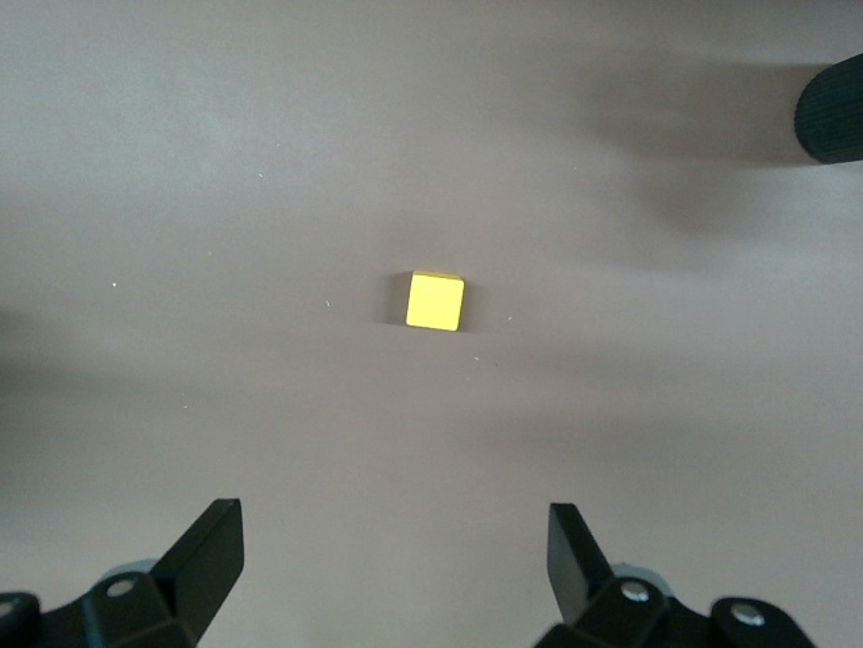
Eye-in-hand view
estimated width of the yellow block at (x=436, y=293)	4.9 centimetres
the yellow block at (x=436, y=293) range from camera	50.0 centimetres
